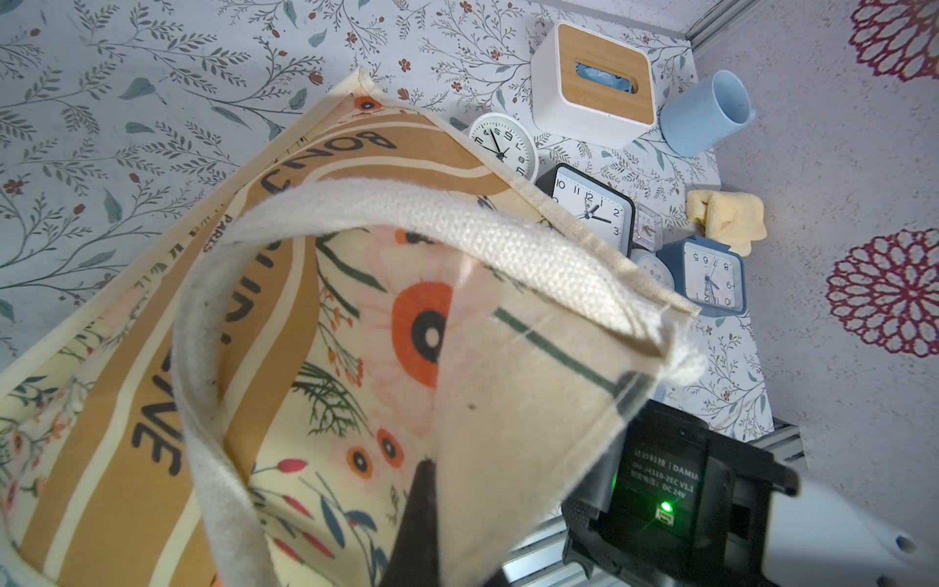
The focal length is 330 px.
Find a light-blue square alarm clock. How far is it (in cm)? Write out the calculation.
Pixel: (702, 263)
Endpoints: (688, 237), (729, 315)
Size in pixels = sqrt((729 - 688)^2 + (315 - 237)^2) = 88 px
Real size ≈ 13.4 cm
Depth = focal length * real size / size in pixels = 330 * 13.4 / 88 = 50.2 cm
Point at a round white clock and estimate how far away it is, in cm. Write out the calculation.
Pixel: (497, 131)
Endpoints: (478, 118), (537, 162)
Size in pixels = sqrt((537 - 478)^2 + (162 - 118)^2) = 74 px
Real size ≈ 9.1 cm
Depth = focal length * real size / size in pixels = 330 * 9.1 / 74 = 40.6 cm
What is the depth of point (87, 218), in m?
0.297
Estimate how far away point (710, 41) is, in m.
0.674
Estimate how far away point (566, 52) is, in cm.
44.2
